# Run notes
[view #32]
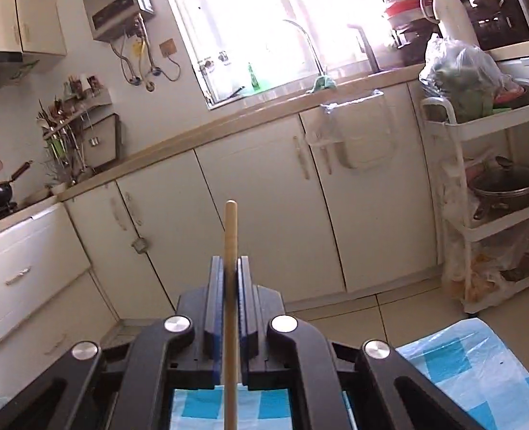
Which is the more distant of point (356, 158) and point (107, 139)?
point (107, 139)
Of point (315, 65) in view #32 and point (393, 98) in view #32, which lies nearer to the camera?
point (393, 98) in view #32
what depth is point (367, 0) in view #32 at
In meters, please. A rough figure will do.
about 1.1 m
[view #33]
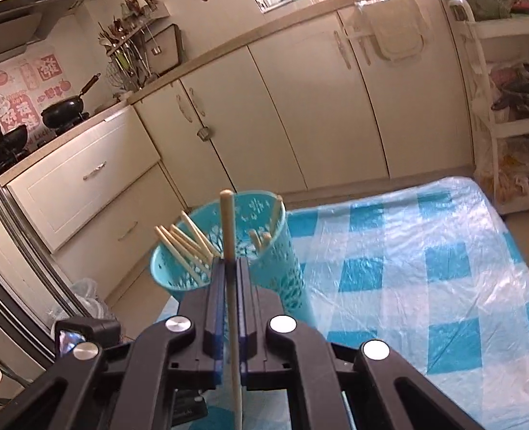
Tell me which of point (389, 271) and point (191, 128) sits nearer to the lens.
point (389, 271)
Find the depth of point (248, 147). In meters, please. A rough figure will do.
about 1.3 m
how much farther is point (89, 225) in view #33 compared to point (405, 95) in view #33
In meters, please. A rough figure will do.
about 0.2 m
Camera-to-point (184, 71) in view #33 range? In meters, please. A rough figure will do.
about 1.1 m
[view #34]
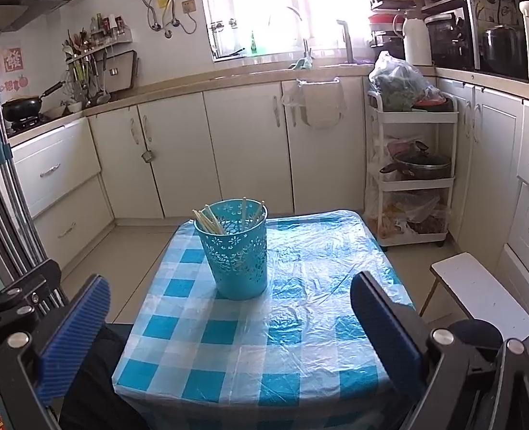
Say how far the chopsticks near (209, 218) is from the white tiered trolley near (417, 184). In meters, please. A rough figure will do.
about 0.9 m
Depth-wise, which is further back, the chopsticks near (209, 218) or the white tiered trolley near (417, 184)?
the white tiered trolley
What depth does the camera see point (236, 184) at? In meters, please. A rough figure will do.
about 1.5 m
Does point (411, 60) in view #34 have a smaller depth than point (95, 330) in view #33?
no
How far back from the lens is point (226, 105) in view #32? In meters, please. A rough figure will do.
about 1.4 m
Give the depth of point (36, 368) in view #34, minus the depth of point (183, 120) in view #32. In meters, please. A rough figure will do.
-1.4 m
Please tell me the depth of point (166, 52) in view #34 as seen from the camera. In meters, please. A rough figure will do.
about 1.7 m
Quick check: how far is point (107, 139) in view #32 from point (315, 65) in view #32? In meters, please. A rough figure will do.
about 1.2 m
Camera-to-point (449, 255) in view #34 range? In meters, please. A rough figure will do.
about 1.1 m
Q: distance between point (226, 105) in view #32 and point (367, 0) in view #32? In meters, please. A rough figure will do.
about 0.9 m
